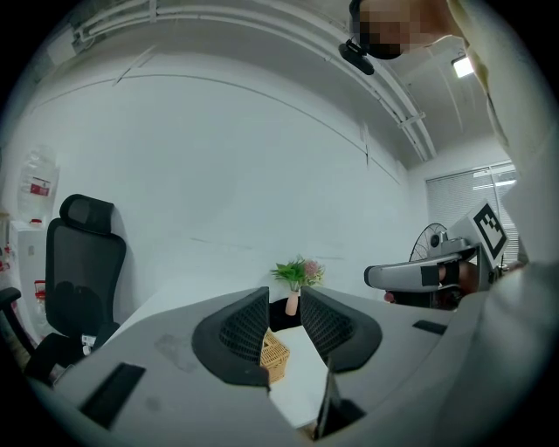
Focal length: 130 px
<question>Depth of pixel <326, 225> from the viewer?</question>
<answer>34 in</answer>
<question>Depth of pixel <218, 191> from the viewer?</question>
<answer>24 in</answer>
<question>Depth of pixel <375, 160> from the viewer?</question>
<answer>48 in</answer>
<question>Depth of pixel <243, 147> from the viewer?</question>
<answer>27 in</answer>
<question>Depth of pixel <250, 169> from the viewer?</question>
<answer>27 in</answer>
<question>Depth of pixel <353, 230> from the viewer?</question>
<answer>38 in</answer>
